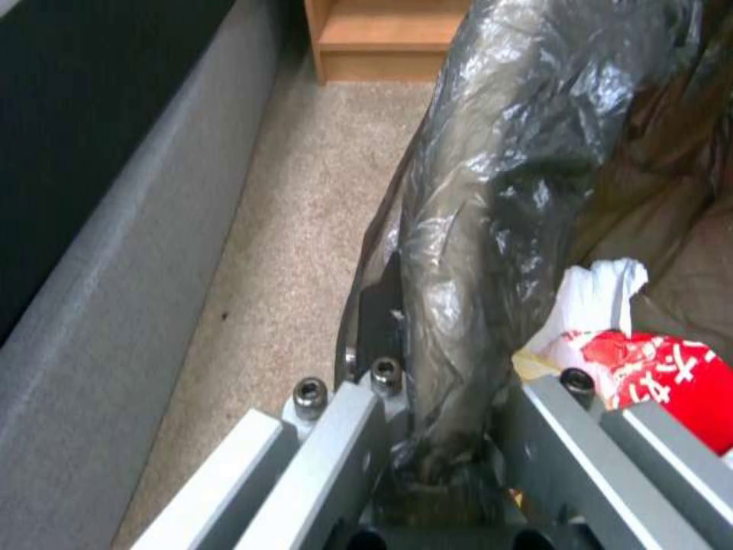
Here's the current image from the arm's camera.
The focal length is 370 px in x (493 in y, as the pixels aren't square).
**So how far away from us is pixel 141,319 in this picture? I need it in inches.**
16.5 in from the camera.

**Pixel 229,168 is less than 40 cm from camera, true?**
No

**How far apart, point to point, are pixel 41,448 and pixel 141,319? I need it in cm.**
Best guess: 12.9 cm.

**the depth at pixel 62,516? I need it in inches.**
It's 13.5 in away.

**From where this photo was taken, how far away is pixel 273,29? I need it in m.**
Roughly 0.745 m from the viewpoint.

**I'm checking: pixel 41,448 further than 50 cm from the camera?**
No

